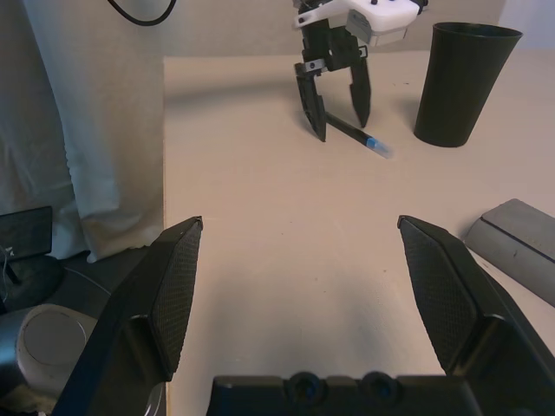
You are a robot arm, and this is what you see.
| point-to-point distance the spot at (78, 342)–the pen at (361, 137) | 36cm |
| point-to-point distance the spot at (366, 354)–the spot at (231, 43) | 89cm |
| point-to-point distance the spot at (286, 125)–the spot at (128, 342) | 38cm |
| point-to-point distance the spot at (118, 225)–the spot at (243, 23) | 70cm |
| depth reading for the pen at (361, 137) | 39cm |
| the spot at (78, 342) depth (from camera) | 31cm |
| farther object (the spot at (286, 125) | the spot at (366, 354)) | The spot at (286, 125) |
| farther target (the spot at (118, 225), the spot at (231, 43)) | The spot at (118, 225) |
